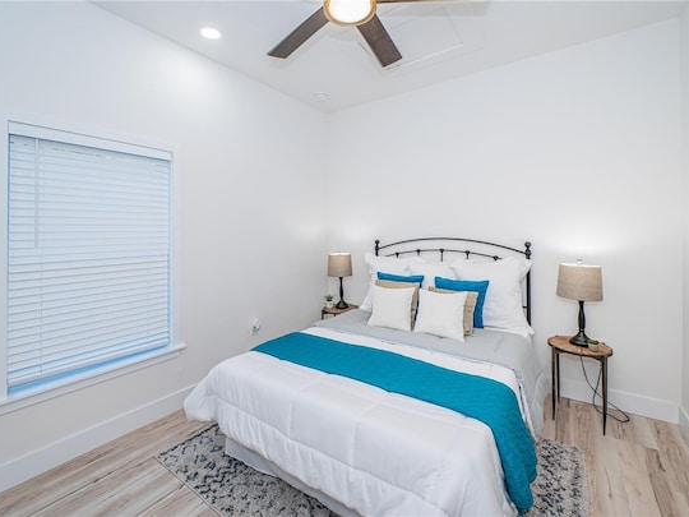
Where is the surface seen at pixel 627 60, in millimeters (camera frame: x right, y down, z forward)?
(2135, -1495, 2569)

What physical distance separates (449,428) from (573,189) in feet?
7.82

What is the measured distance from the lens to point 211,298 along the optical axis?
9.75ft

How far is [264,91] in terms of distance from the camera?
338cm

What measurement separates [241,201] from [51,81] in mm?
1511

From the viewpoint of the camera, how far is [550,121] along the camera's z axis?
9.42 feet

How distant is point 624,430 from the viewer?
2442 mm

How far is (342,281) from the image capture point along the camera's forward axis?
4094mm

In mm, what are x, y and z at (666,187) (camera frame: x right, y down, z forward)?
(2348, -521, 2481)

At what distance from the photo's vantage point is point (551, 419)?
2.59 m

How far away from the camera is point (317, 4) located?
2.26m

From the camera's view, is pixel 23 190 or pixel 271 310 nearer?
pixel 23 190

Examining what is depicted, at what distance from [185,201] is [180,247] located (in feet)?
1.25

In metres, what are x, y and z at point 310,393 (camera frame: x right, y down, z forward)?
(-0.17, 0.68, 1.68)

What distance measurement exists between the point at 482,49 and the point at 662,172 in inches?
64.6

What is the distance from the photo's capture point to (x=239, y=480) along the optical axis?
196 cm

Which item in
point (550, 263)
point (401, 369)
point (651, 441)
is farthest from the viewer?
point (550, 263)

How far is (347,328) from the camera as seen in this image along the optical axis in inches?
106

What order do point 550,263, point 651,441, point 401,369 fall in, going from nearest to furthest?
point 401,369
point 651,441
point 550,263

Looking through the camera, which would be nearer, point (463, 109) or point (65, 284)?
point (65, 284)

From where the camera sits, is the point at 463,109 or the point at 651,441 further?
the point at 463,109

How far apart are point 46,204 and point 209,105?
1471 mm

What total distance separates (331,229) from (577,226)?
253 cm
